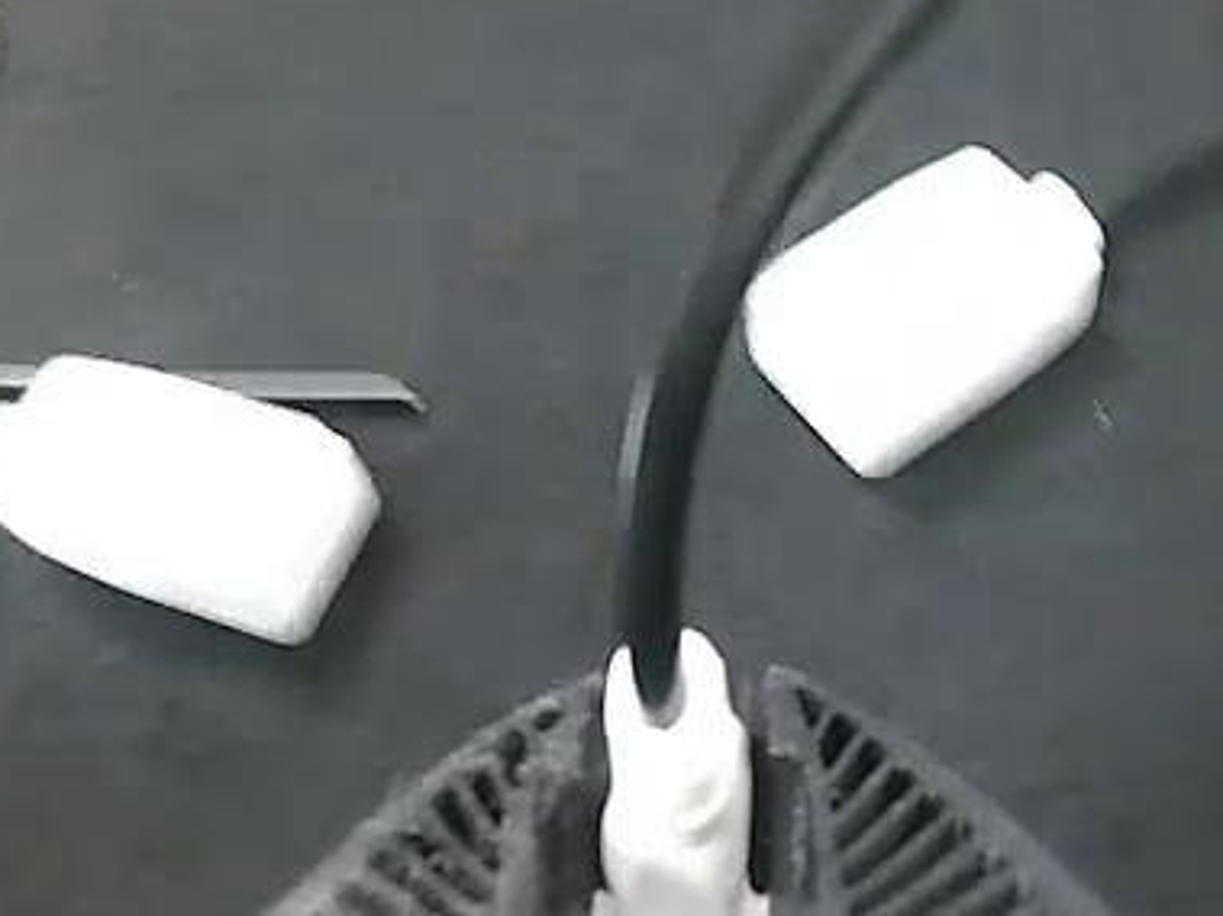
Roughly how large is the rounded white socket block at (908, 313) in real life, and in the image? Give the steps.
Real span ≈ 5.6 cm
Edges: (786, 399), (1079, 194)
Span in the image = √((1079 - 786)² + (399 - 194)²) = 358 px
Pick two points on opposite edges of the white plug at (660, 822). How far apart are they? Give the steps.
Real span ≈ 1.2 cm
Edges: (601, 822), (750, 822)
Span in the image = 750 - 601 = 149 px
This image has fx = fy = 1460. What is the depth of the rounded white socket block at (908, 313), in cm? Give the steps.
Depth = focal length × real span / span in the image = 1460 × 5.6 / 358 = 22.8 cm
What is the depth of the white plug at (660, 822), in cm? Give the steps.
Depth = focal length × real span / span in the image = 1460 × 1.2 / 149 = 11.8 cm
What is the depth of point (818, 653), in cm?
21.5
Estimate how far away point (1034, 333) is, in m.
0.226
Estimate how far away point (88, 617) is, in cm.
22.7
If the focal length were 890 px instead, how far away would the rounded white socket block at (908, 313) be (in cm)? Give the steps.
Depth = focal length × real span / span in the image = 890 × 5.6 / 358 = 13.9 cm
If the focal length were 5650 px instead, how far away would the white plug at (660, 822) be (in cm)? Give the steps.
Depth = focal length × real span / span in the image = 5650 × 1.2 / 149 = 45.5 cm
